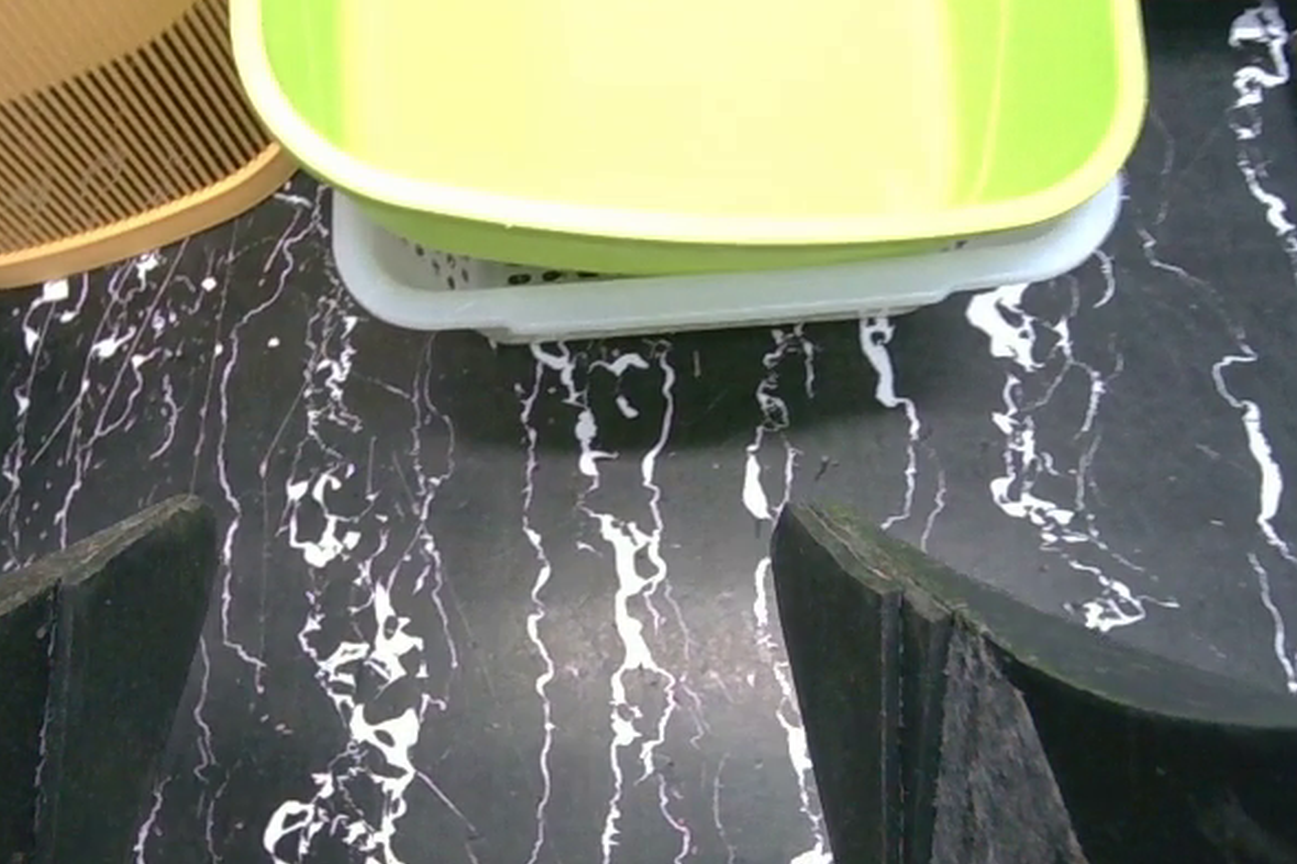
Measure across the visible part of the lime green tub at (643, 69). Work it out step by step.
True size ≈ 26.6 cm
Edge pixels: (242, 72), (1144, 72)
Apparent size = 1144 - 242 = 902 px
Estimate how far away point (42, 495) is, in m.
0.428
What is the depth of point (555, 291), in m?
0.317
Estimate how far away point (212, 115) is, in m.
0.422
